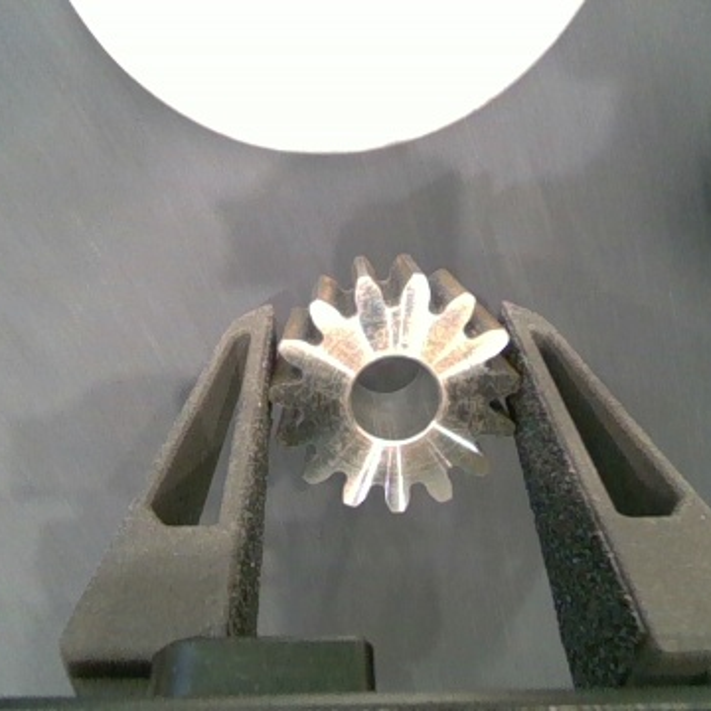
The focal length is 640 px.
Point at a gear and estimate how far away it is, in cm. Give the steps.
Location: (354, 382)
Opposite edges: (304, 473), (474, 303)
Size in the image = √((474 - 304)² + (473 - 303)²) = 240 px
Physical size ≈ 4.0 cm
Distance from the camera = focal length × physical size / size in the image = 640 × 4.0 / 240 = 10.7 cm
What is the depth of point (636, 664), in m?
0.07
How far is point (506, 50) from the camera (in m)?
0.15
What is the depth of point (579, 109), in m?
0.15
